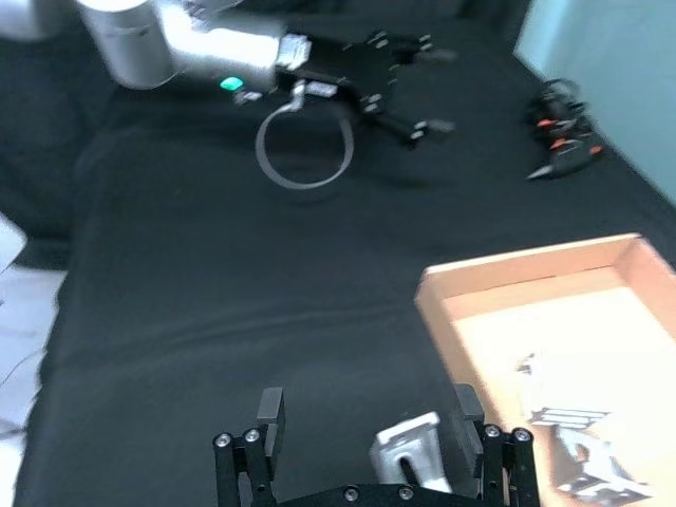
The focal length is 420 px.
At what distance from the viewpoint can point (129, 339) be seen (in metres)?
0.29

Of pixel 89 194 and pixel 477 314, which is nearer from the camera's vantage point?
pixel 477 314

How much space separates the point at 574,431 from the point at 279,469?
0.637 ft

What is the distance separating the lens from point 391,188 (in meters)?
0.42

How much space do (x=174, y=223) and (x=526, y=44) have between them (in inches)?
38.54

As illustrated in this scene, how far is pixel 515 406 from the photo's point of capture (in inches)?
11.39

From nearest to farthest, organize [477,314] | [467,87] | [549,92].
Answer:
[477,314] < [549,92] < [467,87]

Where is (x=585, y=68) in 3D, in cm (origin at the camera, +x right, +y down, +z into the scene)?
(53.7, -40.3, 89.0)

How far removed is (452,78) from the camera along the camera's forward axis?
0.59 meters

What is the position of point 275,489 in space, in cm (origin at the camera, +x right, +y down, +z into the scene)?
(-3.6, 13.8, 24.2)

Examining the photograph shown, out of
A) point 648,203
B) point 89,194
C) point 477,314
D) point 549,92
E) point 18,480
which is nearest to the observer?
point 18,480

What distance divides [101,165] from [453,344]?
0.37 metres

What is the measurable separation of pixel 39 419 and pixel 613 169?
0.59 m

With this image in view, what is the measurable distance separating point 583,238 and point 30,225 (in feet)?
4.36

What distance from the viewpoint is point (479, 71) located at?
24.27 inches

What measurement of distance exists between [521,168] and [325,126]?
22.8 centimetres

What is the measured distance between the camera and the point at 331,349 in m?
0.30

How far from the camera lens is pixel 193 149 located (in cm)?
43.2

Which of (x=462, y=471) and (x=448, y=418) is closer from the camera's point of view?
(x=462, y=471)

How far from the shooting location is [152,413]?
26.2 centimetres

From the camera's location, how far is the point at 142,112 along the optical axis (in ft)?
1.52

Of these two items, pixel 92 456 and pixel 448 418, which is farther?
pixel 448 418

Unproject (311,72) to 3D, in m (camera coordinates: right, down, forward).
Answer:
(-0.020, -0.143, 0.326)
